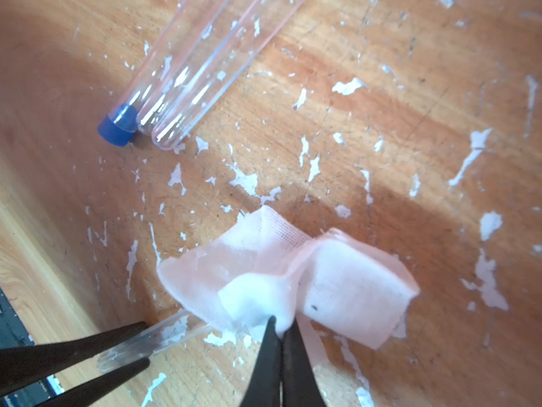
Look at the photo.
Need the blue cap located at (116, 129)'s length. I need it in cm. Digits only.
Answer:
2.3
